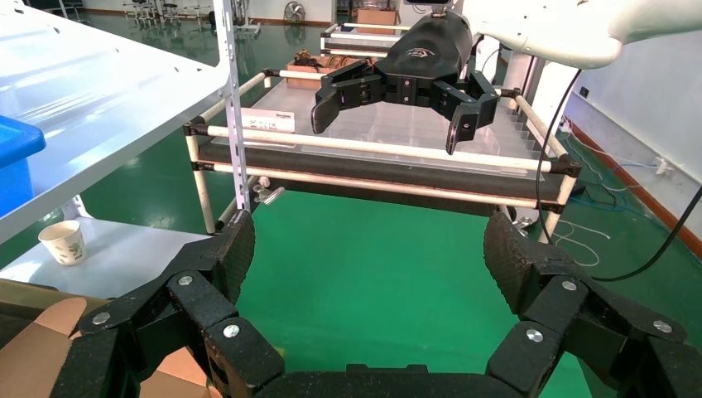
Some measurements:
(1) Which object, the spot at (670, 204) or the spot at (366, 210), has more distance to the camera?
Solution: spot at (670, 204)
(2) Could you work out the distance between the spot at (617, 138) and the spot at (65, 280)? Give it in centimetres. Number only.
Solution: 323.6
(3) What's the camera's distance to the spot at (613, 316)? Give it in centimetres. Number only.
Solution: 9.7
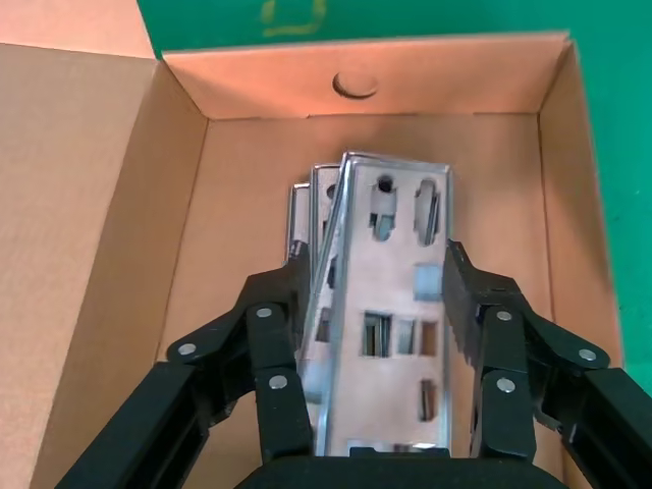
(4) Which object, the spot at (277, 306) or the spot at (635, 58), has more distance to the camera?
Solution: spot at (635, 58)
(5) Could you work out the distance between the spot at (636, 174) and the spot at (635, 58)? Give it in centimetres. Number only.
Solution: 7.2
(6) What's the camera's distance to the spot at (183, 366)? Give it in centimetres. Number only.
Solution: 10.3
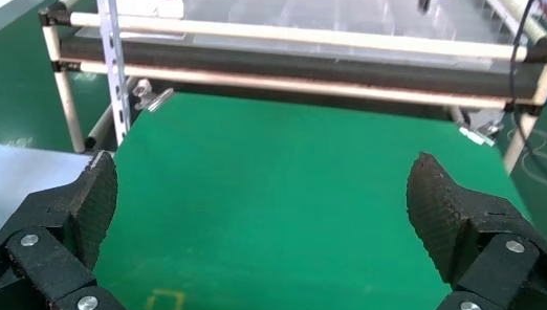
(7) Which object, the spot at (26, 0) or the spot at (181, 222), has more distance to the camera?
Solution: spot at (181, 222)
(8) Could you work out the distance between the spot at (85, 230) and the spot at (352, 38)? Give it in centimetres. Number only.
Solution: 87.2
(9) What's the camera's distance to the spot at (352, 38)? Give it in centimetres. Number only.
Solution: 92.8
